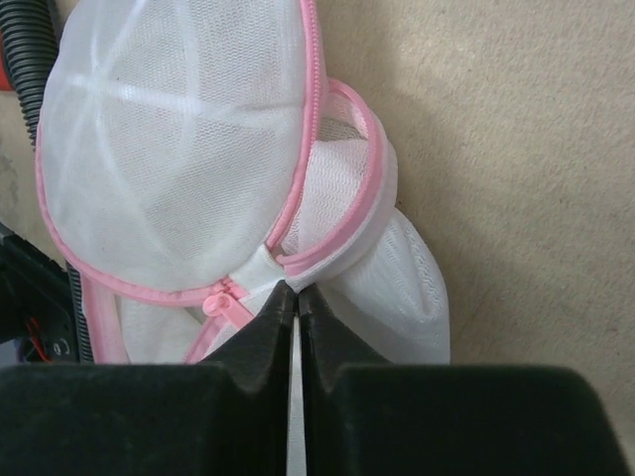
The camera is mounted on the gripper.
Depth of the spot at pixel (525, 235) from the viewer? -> 4.8 inches.
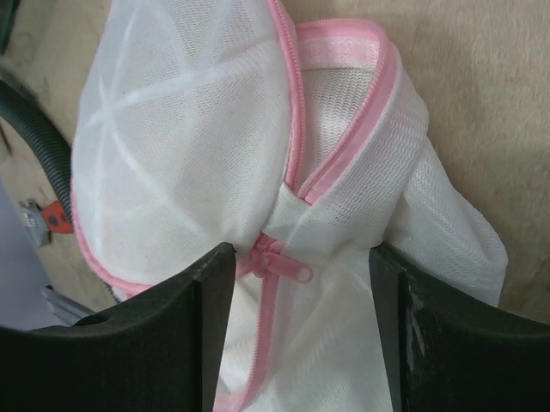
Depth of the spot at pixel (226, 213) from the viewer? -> 5.4 inches.
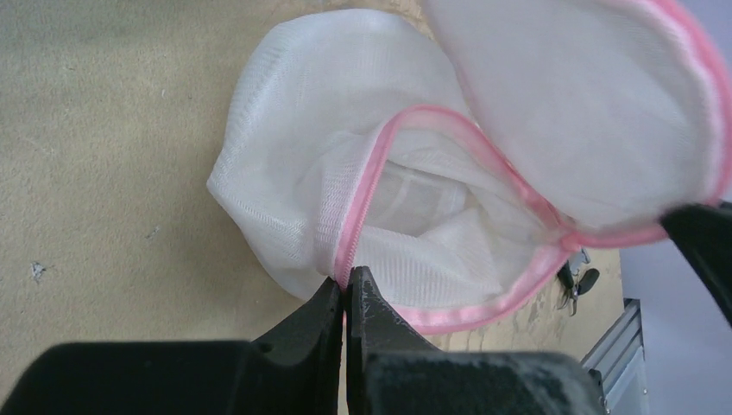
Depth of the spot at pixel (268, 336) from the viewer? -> 3.3 inches.
